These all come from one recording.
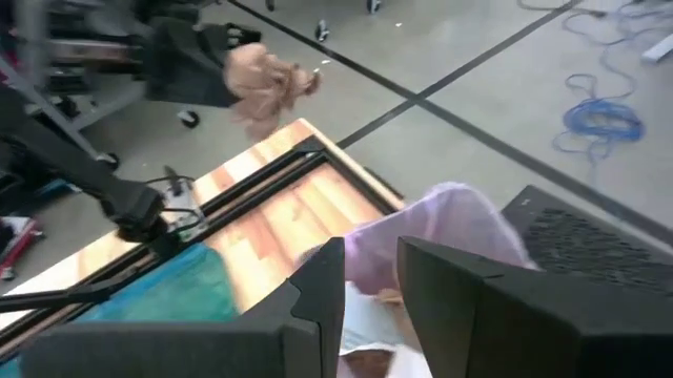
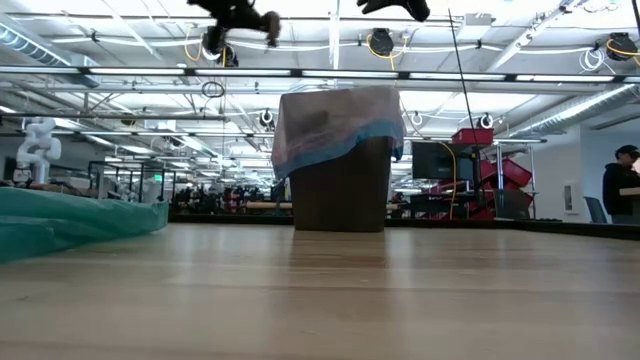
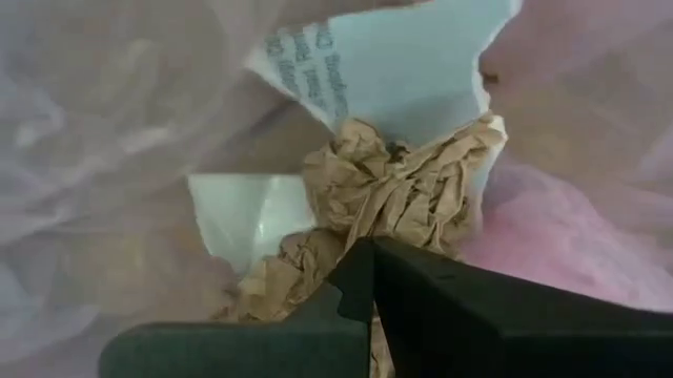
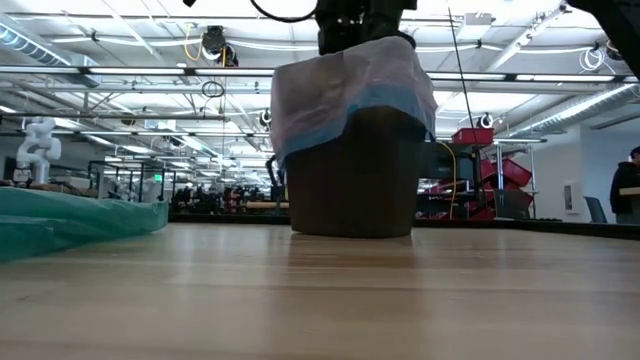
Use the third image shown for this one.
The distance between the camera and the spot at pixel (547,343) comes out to 0.036 m.
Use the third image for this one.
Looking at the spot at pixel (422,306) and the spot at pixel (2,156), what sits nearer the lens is the spot at pixel (422,306).
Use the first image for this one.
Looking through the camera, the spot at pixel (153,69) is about 0.252 m away.
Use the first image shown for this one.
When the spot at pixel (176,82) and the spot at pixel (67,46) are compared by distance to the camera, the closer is the spot at pixel (67,46).
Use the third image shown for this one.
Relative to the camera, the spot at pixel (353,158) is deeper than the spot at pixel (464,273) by 0.082 m.
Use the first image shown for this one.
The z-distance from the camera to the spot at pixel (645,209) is 1.319 m.
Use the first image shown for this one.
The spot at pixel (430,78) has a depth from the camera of 2.207 m.
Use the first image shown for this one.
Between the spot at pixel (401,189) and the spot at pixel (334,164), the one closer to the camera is the spot at pixel (334,164).
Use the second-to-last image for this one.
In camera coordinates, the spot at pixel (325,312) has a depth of 0.062 m.
